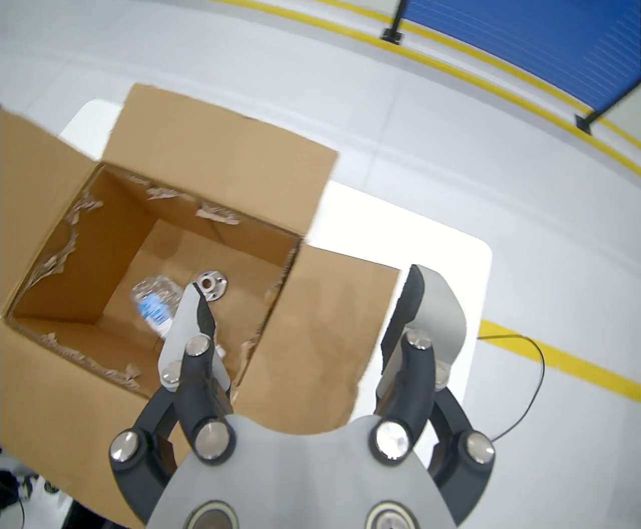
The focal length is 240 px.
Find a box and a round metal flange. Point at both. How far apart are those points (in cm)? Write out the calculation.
Box: at (192, 188), depth ≈ 30.9 cm
Round metal flange: at (212, 283), depth ≈ 42.0 cm
Gap across the image ≈ 13.4 cm
Depth gap = 42.0 - 30.9 = 11.1 cm
Total distance = √(gap across the image² + depth gap²) = √(13.4² + 11.1²) = 17.4 cm
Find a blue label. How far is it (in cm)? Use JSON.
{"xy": [152, 307], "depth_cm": 37.2}
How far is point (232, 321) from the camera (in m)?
0.421
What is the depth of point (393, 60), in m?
1.564
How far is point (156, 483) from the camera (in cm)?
6.0
